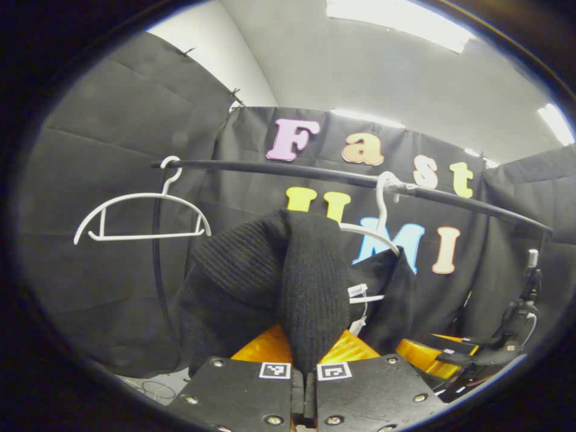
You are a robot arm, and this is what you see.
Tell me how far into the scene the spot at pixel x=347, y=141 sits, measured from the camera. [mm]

About 1042 millimeters

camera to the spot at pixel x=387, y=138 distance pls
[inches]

About 36.7 inches

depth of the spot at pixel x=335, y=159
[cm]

About 104.6 centimeters

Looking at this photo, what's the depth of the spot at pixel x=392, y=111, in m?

About 2.358 meters

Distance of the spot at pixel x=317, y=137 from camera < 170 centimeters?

Yes

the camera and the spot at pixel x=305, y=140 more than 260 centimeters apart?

No

